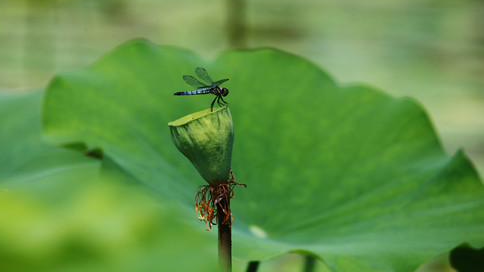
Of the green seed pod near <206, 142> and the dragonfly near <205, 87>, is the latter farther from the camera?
Yes
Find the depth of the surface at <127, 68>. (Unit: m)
Somewhere near 0.850 meters.
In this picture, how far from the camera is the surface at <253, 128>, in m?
Roughly 0.845 meters.
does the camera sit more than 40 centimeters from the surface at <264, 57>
Yes
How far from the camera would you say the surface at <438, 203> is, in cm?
78.0 centimeters from the camera.
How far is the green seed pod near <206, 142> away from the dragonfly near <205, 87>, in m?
Roughly 0.110 meters.
